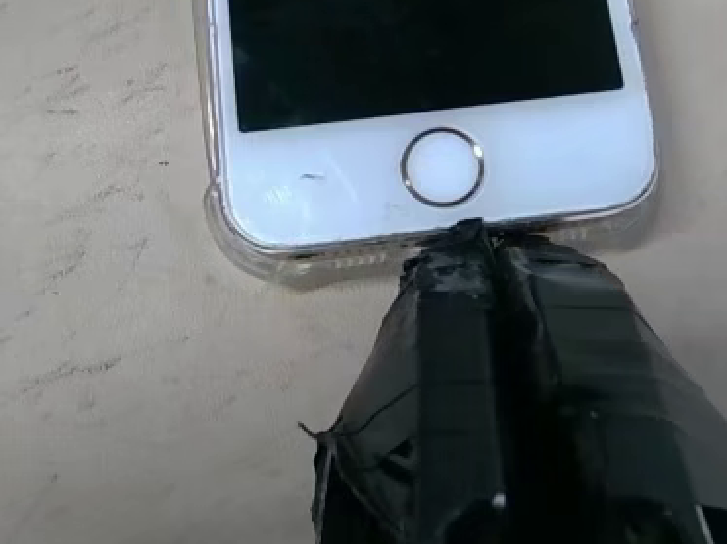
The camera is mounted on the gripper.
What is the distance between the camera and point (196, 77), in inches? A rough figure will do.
Close to 4 inches.
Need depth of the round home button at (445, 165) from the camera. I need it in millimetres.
104 millimetres or so.
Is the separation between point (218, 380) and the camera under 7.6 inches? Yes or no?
Yes
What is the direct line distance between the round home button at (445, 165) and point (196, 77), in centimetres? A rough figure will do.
Looks like 4 centimetres.
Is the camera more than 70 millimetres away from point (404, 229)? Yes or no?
Yes
